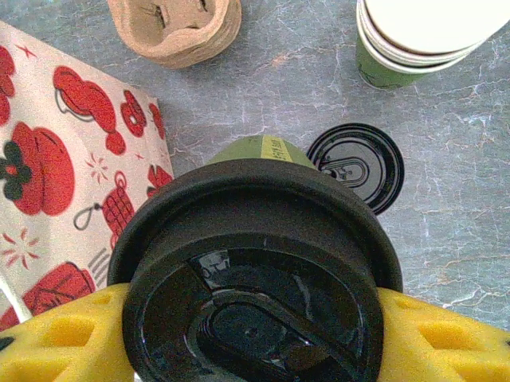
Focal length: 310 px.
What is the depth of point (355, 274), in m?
0.072
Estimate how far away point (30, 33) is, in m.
0.387
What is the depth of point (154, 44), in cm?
29.5
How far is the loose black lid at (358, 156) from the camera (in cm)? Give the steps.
Actual size: about 8.5 cm
Endpoints: (325, 131), (401, 189)
Size in pixels = sqrt((401 - 325)^2 + (189 - 131)^2) = 96 px
Distance from the camera = focal length * actual size / size in pixels = 310 * 8.5 / 96 = 27.4 cm
